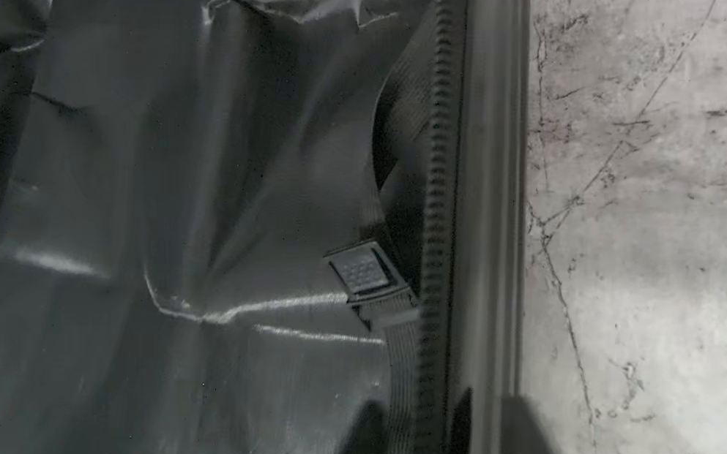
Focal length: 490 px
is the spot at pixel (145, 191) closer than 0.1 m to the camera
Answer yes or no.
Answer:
No.
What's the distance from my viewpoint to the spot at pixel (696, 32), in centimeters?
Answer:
Around 16.0 cm.
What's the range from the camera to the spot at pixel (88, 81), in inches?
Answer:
About 9.5 in from the camera.
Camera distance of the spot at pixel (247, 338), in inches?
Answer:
8.1 in from the camera.
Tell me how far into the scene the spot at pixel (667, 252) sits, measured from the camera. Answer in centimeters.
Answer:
Roughly 16.0 cm from the viewpoint.
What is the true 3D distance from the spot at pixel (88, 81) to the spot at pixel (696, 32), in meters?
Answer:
Somewhere around 0.261 m.
